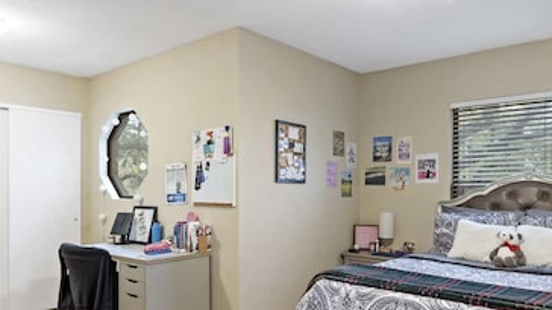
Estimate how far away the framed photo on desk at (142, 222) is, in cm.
417.6
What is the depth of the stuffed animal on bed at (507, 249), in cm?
309.6
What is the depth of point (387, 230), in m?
4.40
